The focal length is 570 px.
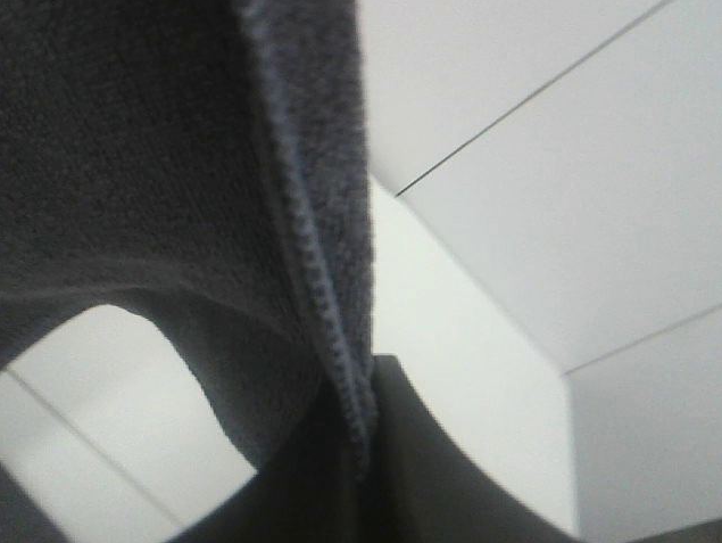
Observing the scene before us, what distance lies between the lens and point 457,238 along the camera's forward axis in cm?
86.9

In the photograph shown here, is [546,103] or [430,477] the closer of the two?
[430,477]

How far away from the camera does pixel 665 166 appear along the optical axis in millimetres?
722

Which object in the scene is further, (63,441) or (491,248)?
(491,248)

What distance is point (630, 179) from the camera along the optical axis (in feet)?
2.443

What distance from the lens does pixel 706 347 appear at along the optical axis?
2.713 feet

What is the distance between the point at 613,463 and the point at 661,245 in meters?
0.325

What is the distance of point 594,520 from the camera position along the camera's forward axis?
816 mm

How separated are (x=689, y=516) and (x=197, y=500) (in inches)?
25.97

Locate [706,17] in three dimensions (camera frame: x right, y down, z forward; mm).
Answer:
(374, -275, 611)

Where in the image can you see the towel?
[134,146]

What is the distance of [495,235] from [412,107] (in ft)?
0.764

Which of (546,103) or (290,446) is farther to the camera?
(546,103)

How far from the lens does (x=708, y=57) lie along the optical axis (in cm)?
63.5

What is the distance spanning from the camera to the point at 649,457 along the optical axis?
820 millimetres

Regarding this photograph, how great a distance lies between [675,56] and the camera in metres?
0.643

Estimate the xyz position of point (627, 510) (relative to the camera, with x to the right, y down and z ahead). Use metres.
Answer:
(0.366, 0.328, 0.803)

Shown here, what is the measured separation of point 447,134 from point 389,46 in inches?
5.51
